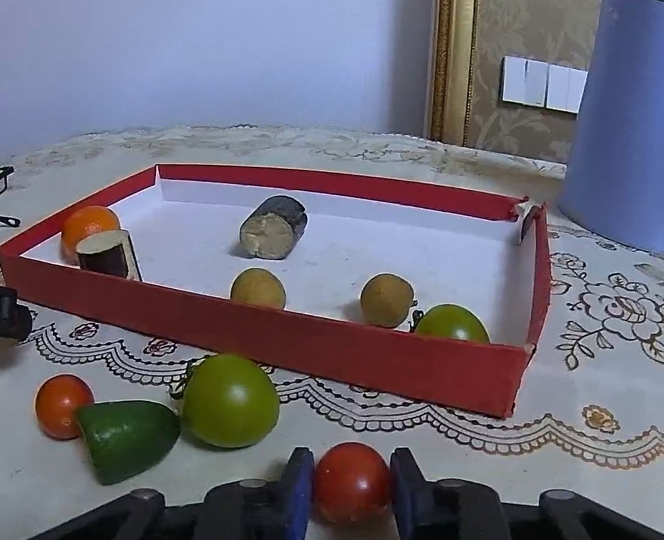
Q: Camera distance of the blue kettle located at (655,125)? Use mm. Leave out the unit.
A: 328
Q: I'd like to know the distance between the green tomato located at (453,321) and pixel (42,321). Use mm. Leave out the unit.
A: 223
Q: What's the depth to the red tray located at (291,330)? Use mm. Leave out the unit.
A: 199
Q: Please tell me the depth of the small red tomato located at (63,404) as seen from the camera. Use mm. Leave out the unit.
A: 166
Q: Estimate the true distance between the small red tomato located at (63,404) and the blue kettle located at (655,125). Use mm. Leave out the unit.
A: 432
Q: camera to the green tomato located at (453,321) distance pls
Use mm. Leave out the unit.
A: 193
